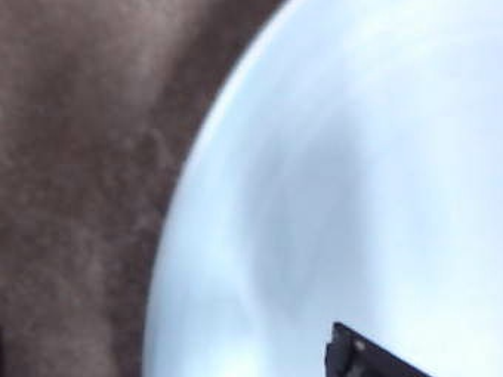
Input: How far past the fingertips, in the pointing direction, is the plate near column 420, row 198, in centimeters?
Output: 3.3
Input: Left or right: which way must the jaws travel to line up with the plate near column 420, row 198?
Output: right
